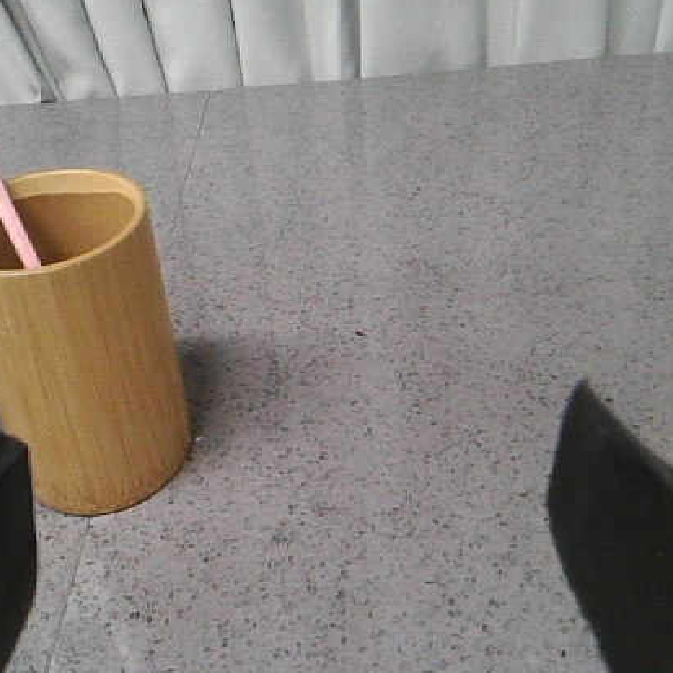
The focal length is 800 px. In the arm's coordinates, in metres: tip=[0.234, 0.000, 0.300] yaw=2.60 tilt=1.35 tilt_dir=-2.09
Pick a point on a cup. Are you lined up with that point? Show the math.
Cup: pixel (70, 334)
Going straight down, the gripper lands: below the picture
Gap right in the picture: about -0.091 m
Gap up in the picture: about 0.155 m
Picture right, in the arm's axes = (cos(yaw), sin(yaw)) = (cos(2.60), sin(2.60)) = (-0.857, 0.516)
Picture up, in the arm's axes = (-sin(yaw), cos(yaw)) = (-0.516, -0.857)
Move = gap right * picture right + gap up * picture up = -0.091 * (-0.857, 0.516) + 0.155 * (-0.516, -0.857) = (-0.002, -0.180) m
Goal = tip + move = (0.234, 0.000) + (-0.002, -0.180) = (0.232, -0.180) m
Length of the move = sqrt((-0.002)^2 + (-0.180)^2) = 0.180 m
Lined up (within 0.02 m)? 0.180 >= 0.02, so no
